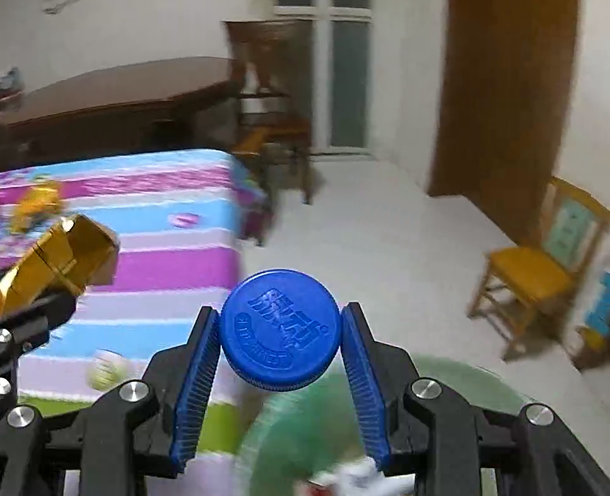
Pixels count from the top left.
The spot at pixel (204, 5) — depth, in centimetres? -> It's 188.9cm away.
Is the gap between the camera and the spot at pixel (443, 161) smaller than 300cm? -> Yes
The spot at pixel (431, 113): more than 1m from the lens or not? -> Yes
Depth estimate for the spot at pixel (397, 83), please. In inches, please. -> 91.5in or so.
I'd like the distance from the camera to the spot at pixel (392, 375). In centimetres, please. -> Somewhere near 9.1cm.
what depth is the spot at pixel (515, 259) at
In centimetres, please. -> That's 114.7cm.
